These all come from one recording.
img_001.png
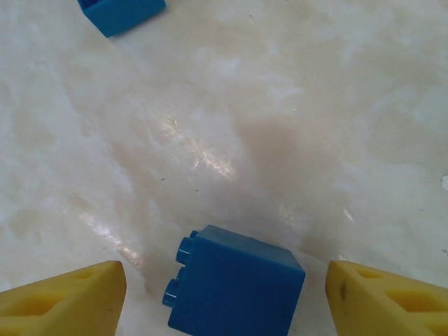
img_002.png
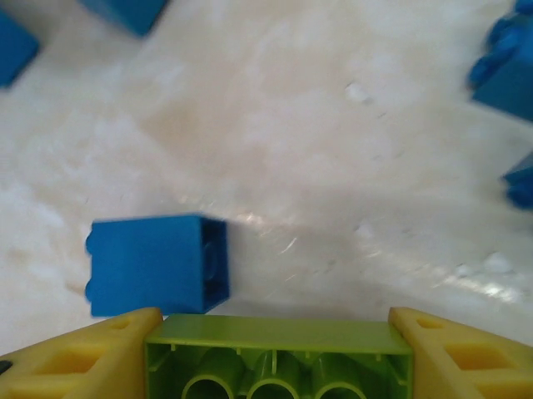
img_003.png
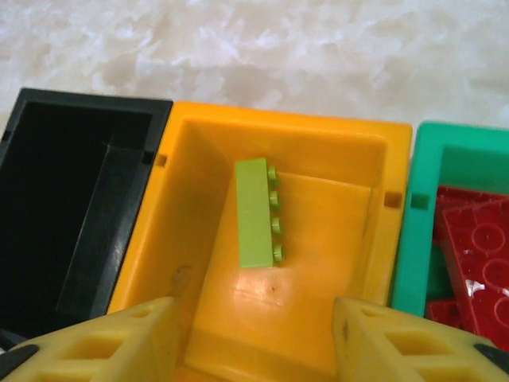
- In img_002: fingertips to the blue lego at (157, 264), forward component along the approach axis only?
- 1.6 cm
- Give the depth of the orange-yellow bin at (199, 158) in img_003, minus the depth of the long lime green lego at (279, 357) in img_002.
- 10.9 cm
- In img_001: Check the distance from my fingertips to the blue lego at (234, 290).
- 0.6 cm
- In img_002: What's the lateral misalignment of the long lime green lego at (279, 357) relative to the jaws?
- right: 0.2 cm
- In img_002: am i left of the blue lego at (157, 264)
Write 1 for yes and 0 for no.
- 0
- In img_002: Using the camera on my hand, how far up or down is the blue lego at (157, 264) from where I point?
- up: 1.0 cm
